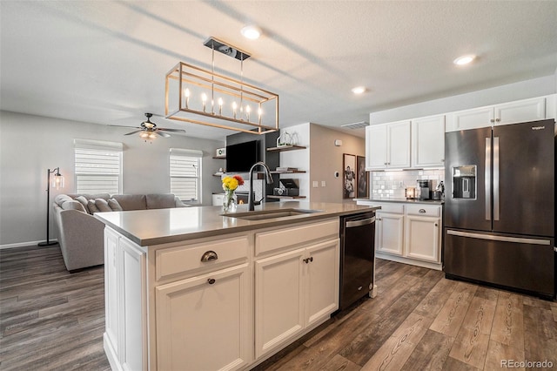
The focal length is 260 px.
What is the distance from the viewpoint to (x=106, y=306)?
1.84 meters

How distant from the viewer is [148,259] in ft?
3.77

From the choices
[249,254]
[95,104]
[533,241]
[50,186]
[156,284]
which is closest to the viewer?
[156,284]

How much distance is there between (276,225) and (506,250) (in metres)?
2.71

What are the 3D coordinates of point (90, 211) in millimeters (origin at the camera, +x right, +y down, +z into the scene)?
(-2886, 395, 4027)

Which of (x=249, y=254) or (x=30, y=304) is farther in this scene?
(x=30, y=304)

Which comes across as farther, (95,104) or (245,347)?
(95,104)

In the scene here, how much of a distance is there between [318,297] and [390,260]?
239 cm

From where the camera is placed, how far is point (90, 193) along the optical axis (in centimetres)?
548

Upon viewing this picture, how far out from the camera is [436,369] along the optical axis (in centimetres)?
162

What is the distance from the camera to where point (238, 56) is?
258 cm

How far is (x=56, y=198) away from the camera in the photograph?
15.3ft

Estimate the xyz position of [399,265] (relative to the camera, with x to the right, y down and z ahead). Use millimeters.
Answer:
(1716, 1134, 3727)

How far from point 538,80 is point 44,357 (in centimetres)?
545

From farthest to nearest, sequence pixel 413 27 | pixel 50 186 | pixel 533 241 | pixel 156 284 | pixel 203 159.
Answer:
1. pixel 203 159
2. pixel 50 186
3. pixel 533 241
4. pixel 413 27
5. pixel 156 284

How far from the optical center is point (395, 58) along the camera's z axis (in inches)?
105

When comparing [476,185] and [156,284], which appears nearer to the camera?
[156,284]

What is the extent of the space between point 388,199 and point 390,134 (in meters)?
1.04

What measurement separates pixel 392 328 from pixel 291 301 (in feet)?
3.06

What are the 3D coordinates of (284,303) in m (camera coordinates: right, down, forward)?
(0.04, 0.79, 1.75)

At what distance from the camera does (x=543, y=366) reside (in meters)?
1.65

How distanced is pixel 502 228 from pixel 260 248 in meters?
2.77

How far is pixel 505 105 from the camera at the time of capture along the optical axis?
314cm
